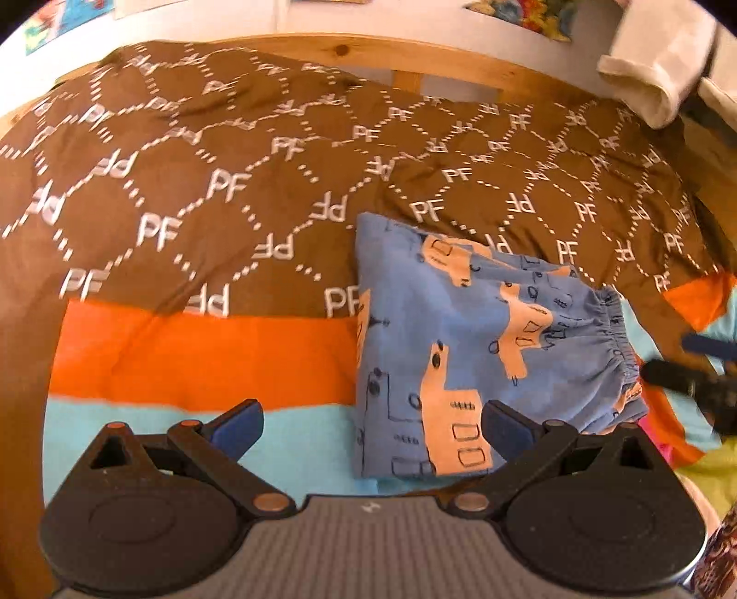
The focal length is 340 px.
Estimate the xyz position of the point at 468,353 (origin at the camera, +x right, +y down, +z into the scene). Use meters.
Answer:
(0.063, 0.020, 0.211)

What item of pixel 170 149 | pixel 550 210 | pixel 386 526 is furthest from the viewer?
pixel 550 210

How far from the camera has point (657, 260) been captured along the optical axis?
315 millimetres

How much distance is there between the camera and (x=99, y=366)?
155 mm

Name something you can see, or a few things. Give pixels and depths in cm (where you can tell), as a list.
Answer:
- bed cover (193,194): 23.6 cm
- white cloth (653,69)

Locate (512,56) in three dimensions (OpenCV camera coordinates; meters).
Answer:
(0.268, -0.497, 0.456)

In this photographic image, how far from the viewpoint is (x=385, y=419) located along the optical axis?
0.580 ft

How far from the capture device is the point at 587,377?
0.661 feet

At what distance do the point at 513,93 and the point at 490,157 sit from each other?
0.215 m

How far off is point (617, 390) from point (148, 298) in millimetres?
332

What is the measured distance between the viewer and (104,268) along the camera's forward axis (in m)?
0.183

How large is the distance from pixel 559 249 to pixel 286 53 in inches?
17.60

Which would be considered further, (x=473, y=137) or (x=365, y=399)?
(x=473, y=137)

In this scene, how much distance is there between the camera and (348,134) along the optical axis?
376mm

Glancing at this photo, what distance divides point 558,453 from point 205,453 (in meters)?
0.091

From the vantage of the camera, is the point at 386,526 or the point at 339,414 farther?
the point at 339,414

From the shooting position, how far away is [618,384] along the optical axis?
19.5 centimetres

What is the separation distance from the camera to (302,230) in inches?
11.42
